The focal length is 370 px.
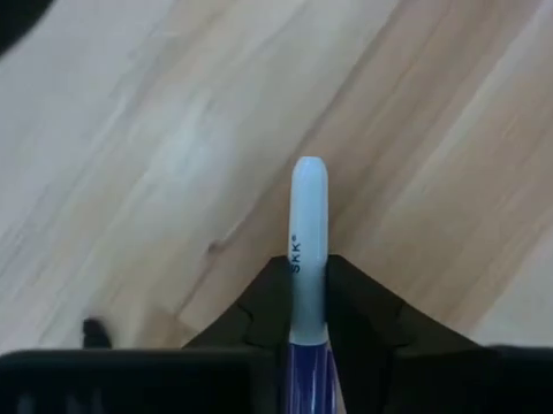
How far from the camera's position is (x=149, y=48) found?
10.8cm

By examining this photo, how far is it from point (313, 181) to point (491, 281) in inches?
2.50

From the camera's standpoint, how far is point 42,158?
0.108 metres

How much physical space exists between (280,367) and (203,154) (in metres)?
0.066

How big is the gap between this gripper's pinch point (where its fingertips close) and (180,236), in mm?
40

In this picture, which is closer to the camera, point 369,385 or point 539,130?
point 369,385

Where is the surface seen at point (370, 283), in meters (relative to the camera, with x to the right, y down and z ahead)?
(0.022, 0.018, 0.086)

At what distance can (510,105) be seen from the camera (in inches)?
4.35

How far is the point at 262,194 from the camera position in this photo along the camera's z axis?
110mm

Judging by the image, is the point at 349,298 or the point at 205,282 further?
the point at 205,282

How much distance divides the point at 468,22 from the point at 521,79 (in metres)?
0.023

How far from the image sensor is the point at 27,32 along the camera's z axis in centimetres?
10.7

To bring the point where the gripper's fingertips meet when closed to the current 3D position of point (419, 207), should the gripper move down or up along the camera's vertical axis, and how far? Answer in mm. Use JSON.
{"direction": "up", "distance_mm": 20}

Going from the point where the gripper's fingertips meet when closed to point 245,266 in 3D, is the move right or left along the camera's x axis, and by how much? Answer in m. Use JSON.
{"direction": "left", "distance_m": 0.019}

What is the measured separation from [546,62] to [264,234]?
3.87 inches

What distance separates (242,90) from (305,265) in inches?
2.10

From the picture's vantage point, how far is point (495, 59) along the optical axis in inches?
4.33

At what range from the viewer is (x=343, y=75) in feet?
0.358

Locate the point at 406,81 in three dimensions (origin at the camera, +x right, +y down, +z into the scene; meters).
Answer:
(0.038, -0.037, 0.110)

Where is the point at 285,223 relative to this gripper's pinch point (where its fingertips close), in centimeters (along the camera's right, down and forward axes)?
(-0.7, -1.5, 0.1)

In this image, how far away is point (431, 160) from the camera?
11.1 centimetres

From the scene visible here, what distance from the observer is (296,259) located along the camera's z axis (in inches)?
3.79

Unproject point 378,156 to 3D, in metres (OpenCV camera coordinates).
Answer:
(0.030, -0.015, 0.110)

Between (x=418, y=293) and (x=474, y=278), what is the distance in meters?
0.017
